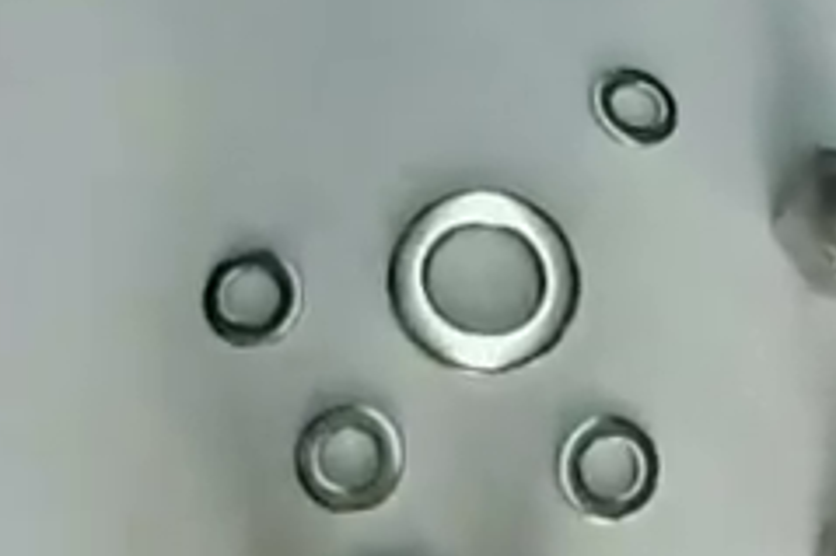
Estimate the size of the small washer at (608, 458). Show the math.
Physical size ≈ 1.9 cm
Opposite edges: (608, 417), (608, 519)
Apparent size = 519 - 417 = 102 px
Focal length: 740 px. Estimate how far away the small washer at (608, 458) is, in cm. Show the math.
Depth = focal length · physical size / apparent size = 740 · 1.9 / 102 = 13.8 cm
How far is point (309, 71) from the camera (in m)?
0.153
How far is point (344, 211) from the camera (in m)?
0.145
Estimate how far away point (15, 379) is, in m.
0.141
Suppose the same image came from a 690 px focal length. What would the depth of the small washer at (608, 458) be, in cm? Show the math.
Depth = focal length · physical size / apparent size = 690 · 1.9 / 102 = 12.9 cm
